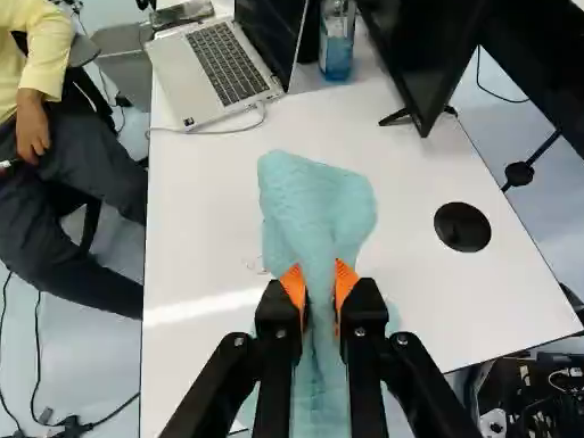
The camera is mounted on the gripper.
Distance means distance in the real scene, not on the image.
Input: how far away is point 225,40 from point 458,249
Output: 68.1 cm.
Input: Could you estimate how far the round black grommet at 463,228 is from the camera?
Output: 41.0 cm.
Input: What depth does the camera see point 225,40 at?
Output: 66.6 cm.
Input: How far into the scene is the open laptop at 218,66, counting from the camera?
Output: 62.4 cm.
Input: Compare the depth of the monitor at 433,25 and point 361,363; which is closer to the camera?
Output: Point 361,363.
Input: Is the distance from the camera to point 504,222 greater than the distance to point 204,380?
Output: Yes.
